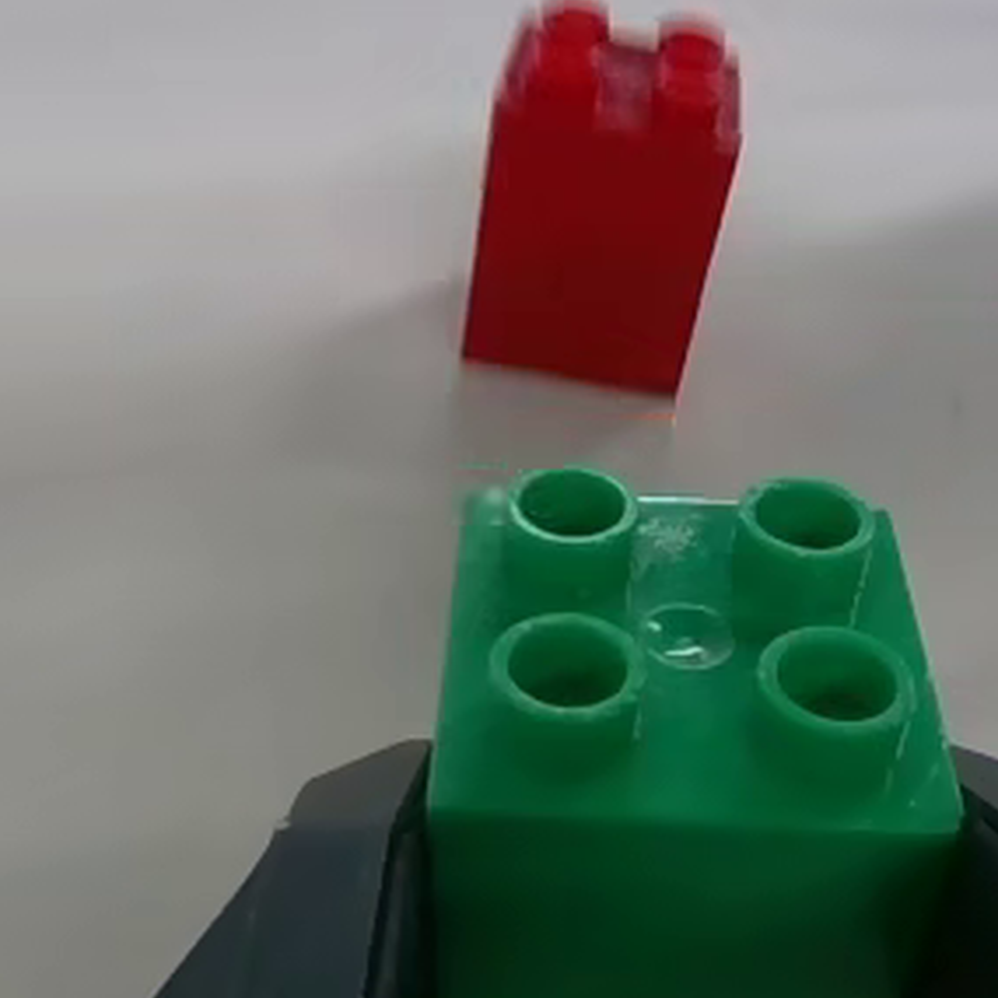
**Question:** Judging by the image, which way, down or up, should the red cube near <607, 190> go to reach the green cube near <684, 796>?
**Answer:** Down.

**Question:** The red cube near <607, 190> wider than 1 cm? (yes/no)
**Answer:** Yes.

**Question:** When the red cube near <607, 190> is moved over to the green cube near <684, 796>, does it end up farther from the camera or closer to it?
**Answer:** Closer.

